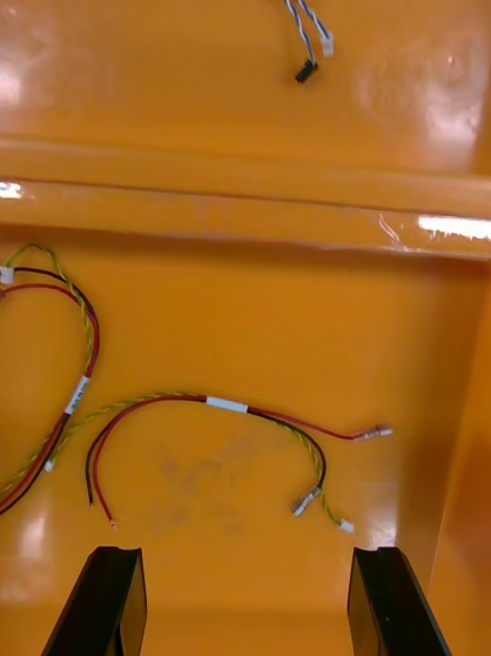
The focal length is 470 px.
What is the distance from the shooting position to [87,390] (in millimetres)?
251

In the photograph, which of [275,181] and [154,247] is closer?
[275,181]

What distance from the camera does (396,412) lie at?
264 millimetres

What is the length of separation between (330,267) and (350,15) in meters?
0.12

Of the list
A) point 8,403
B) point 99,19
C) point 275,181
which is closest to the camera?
point 275,181

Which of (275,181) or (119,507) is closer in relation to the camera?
(275,181)

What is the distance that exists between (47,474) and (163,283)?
0.13m

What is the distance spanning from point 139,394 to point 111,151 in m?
0.13

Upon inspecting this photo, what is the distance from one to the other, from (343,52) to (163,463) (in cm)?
23.2

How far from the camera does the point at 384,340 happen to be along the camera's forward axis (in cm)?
25.5

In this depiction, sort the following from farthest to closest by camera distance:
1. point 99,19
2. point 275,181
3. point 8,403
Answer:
point 8,403, point 99,19, point 275,181

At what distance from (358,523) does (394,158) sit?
0.689 ft

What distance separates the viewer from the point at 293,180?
0.563ft

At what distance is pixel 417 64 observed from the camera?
22.4 centimetres

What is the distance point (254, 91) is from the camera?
223 millimetres

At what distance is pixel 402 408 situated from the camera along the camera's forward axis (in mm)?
264

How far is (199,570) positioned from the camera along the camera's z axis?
280 millimetres

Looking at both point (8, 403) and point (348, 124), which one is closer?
point (348, 124)

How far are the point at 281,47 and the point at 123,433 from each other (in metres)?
0.21

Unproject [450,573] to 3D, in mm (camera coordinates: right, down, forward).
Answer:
(123, 148, 273)

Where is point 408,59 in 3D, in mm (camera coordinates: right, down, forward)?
(79, -130, 223)

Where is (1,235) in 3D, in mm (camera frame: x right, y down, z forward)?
(-121, -46, 231)

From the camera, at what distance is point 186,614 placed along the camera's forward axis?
286 mm
